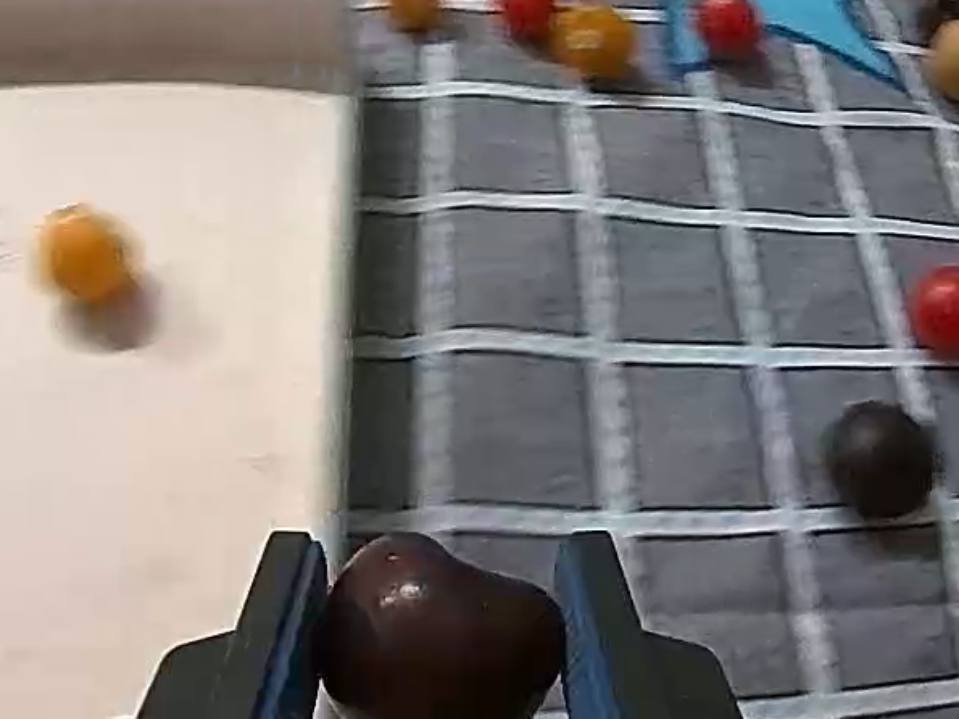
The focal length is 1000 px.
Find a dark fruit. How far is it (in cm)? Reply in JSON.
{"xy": [444, 655], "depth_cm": 10.3}
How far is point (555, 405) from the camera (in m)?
0.22
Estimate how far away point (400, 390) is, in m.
0.21
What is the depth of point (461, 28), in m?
0.29
